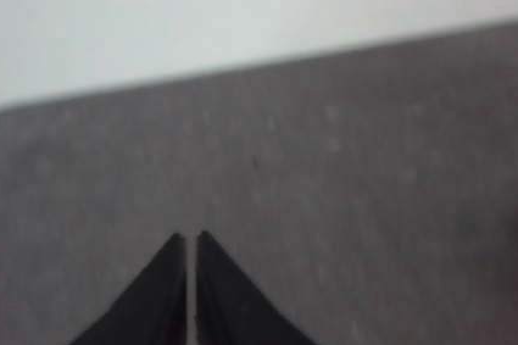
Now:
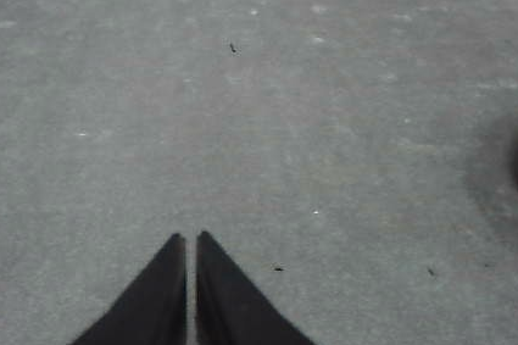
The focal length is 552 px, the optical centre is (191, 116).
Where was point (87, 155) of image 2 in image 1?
hidden
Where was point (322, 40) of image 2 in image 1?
[339, 146]
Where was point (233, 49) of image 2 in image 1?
[256, 165]
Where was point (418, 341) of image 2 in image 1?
out of view
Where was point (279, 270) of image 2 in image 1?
out of view
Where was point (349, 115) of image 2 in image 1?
[373, 220]
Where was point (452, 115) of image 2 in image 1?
[474, 208]
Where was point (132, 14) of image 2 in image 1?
[158, 141]
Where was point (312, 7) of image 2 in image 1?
[325, 112]
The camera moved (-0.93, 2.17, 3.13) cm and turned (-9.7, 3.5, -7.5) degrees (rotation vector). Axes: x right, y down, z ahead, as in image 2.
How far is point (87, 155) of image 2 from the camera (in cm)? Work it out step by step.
In image 1: hidden, so can't triangulate
Depth ≈ 34.5 cm
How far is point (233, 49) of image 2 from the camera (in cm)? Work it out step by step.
In image 1: (256, 165)
Lens distortion: small
Corrected for the turn = (256, 165) rotated by (9.7, -3.5, 7.5) degrees = (221, 77)
Parallax in y = 77 - 49 = 28 px
Pixels from centre = 77 - 116 = -39 px
Depth = (focal length × move down - pixels from centre × move ahead) / parallax = (552 × 2.17 - (-39) × 3.13) / 28 = (1197.84 - (-122.07)) / 28 = 1319.91 / 28 = 47.1 cm
